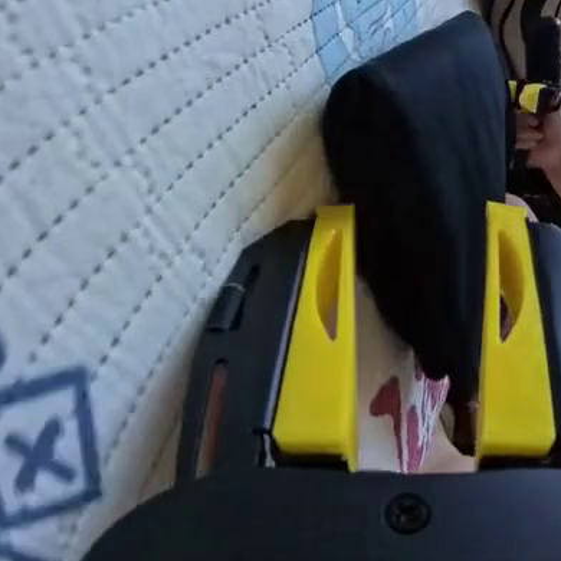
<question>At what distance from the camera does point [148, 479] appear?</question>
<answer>roughly 12.6 cm</answer>
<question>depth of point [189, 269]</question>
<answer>roughly 13.9 cm</answer>
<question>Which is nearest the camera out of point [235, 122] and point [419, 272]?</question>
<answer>point [235, 122]</answer>
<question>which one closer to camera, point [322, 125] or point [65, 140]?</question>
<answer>point [65, 140]</answer>
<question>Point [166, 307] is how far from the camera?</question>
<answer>roughly 13.3 cm</answer>
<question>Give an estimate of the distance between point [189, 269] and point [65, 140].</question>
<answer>roughly 5.7 cm</answer>
